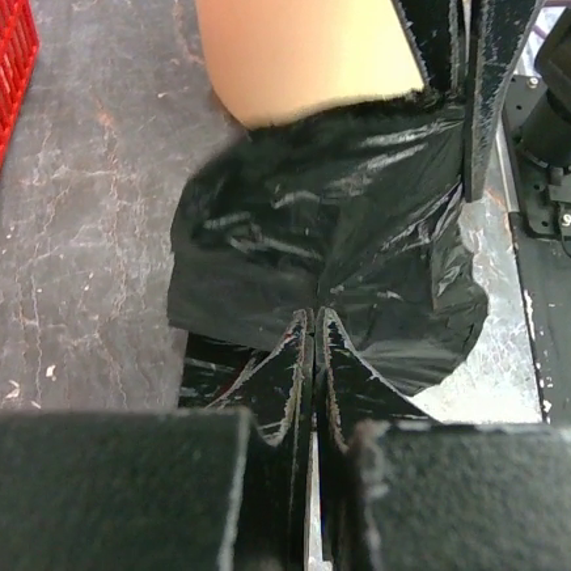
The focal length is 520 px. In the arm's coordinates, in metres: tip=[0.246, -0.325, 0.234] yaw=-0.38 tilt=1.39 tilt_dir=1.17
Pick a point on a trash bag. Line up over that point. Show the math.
Trash bag: at (328, 210)
Where the gripper would land: (295, 453)
Offset right in the image ≈ 0.002 m
Offset up in the image ≈ 0.024 m
Image right, in the arm's axes = (cos(yaw), sin(yaw)) = (cos(-0.38), sin(-0.38)) = (0.929, -0.371)
Image up, in the arm's axes = (-sin(yaw), cos(yaw)) = (0.371, 0.929)
Move = offset right × image right + offset up × image up = 0.002 × (0.929, -0.371) + 0.024 × (0.371, 0.929) = (0.011, 0.022) m
Goal = tip + move = (0.246, -0.325) + (0.011, 0.022) = (0.257, -0.303) m
Length of the move = √(0.011² + 0.022²) = 0.025 m
Lined up before moving (within 0.02 m)? 0.025 ≥ 0.02, so no
